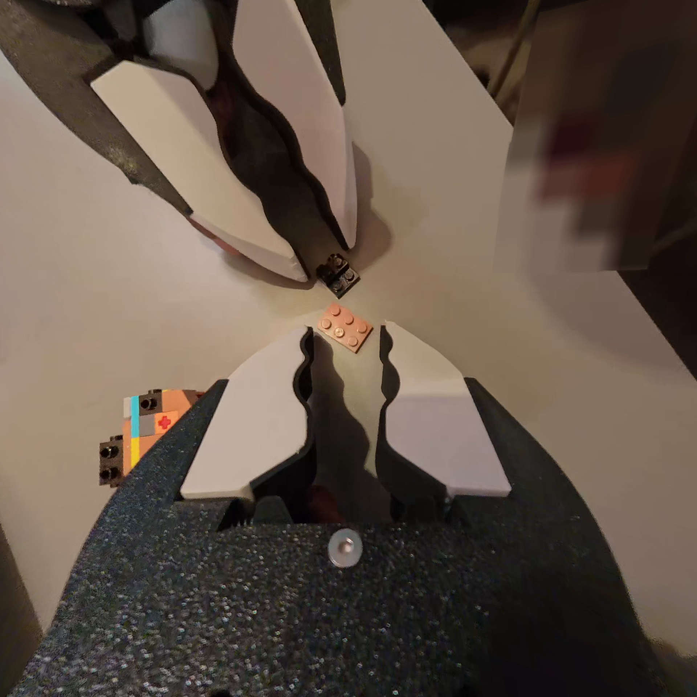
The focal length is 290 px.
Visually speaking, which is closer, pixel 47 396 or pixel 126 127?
pixel 126 127

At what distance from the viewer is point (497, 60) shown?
160mm

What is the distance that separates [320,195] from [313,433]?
104mm

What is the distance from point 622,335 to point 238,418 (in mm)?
171

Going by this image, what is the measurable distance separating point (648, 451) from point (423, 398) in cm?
12.3

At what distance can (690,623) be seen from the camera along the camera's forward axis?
4.65 inches

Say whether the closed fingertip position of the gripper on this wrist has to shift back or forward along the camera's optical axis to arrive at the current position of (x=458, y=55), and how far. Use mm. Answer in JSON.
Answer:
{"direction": "forward", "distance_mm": 25}

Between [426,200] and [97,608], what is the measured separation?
0.599 feet

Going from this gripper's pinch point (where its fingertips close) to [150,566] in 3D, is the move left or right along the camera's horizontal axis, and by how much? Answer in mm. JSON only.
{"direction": "left", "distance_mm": 34}

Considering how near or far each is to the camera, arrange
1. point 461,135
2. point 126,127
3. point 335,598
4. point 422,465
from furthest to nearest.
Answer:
point 461,135 > point 126,127 > point 422,465 > point 335,598

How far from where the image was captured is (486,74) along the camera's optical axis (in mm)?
166

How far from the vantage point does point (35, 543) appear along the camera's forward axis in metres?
0.142

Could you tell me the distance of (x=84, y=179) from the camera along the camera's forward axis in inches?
6.87

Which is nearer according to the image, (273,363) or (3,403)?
(273,363)

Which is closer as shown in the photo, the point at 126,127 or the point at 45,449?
the point at 126,127

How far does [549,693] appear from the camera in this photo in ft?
0.119

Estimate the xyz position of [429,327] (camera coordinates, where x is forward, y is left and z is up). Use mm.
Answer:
(146, -41, 10)

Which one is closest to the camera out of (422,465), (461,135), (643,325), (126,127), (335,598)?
(335,598)

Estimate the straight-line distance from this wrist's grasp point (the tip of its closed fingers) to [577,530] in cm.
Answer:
10.8

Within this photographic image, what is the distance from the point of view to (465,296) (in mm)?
147

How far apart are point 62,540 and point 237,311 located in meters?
0.139

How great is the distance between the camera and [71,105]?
0.087 meters

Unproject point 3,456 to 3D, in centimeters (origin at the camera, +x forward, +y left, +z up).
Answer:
(15.1, 17.8, -5.5)

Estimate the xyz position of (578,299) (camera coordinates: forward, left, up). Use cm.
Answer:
(14.2, -11.2, 2.4)

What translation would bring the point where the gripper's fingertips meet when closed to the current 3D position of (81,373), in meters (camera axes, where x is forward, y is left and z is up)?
(0.011, 0.141, -0.023)

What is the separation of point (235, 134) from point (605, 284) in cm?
21.3

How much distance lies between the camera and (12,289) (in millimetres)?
166
